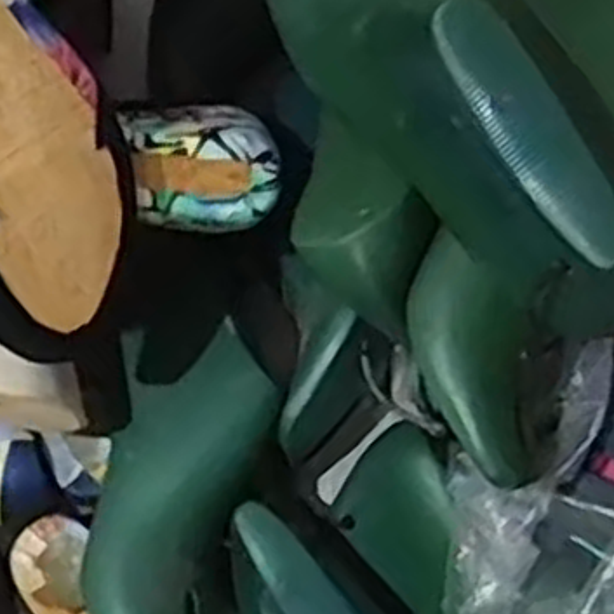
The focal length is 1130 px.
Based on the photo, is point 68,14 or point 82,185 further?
point 68,14

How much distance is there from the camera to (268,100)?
604 millimetres

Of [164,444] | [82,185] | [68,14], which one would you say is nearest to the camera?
[82,185]

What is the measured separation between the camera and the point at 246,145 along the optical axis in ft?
1.548

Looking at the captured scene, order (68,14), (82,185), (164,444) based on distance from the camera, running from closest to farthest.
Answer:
1. (82,185)
2. (164,444)
3. (68,14)

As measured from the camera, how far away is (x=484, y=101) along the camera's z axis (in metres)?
0.379

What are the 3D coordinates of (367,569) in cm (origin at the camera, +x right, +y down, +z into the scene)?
(2.9, 12.3, 52.0)

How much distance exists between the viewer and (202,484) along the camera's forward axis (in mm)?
489

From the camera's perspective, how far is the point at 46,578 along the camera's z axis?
51.6 cm

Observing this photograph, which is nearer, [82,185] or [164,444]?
[82,185]

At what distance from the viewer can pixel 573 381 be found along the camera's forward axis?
0.476m

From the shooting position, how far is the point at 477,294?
42.9 cm

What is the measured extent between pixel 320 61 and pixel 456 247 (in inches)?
3.83

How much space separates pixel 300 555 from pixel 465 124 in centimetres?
20.0

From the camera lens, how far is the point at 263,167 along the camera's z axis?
47.3 centimetres

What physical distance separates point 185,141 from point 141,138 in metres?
0.018

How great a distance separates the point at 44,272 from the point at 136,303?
106 mm

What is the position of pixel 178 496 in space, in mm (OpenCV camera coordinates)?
(-56, 82, 484)

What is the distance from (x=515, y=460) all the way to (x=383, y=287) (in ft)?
0.290

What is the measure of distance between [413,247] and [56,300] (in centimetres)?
14.1

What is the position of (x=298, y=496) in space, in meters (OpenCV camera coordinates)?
(-0.004, 0.091, 0.532)

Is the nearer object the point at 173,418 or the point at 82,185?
the point at 82,185

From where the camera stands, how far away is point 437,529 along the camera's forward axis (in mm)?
502
